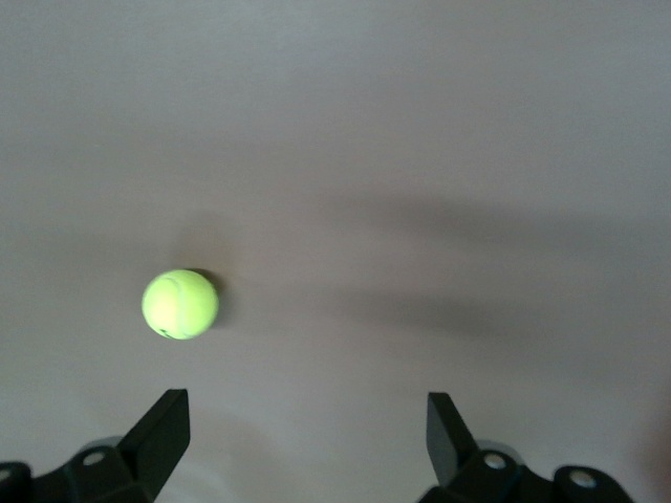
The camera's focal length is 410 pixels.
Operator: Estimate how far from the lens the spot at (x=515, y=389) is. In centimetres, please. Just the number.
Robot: 43.2
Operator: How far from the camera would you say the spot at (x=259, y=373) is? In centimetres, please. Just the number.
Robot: 45.1
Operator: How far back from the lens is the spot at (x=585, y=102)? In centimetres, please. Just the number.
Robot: 32.9
